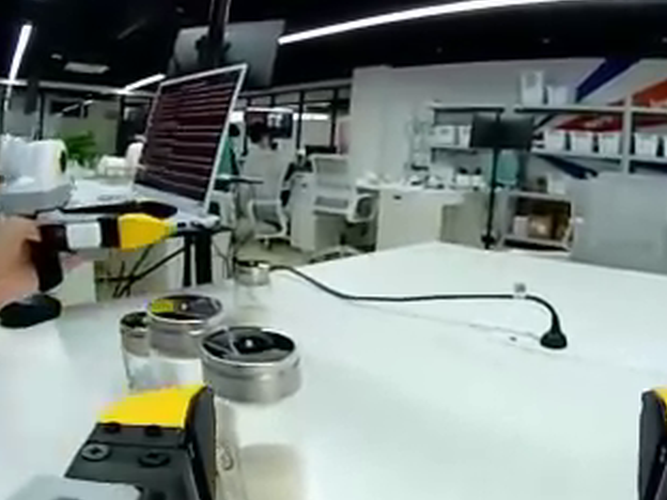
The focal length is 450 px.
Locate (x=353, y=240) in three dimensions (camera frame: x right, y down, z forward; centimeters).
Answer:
(19.1, -9.1, 427.8)

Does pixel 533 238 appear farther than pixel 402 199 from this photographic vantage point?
Yes

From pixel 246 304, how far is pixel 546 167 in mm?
5167

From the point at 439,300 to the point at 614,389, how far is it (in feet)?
1.231

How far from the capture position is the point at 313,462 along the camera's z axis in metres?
0.319

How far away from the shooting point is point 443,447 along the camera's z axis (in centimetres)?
33.6

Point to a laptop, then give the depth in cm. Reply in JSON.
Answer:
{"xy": [193, 133], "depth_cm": 73.7}

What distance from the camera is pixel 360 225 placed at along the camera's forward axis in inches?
165.67

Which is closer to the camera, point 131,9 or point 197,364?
point 197,364

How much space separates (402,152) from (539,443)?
552.6cm

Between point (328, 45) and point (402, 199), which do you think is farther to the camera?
point (328, 45)

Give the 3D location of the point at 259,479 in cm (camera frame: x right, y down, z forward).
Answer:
(-4.7, 12.9, 22.9)

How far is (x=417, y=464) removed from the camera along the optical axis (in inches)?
12.36

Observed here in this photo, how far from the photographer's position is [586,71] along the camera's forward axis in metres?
4.417

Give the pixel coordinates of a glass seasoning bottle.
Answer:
[257, 430]

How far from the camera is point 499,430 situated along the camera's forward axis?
0.353 m

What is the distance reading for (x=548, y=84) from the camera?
4748 mm

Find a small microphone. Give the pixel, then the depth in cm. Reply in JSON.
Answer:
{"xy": [552, 336], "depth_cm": 52.1}

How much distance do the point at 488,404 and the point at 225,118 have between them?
0.545m

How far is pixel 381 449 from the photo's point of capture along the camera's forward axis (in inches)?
13.23
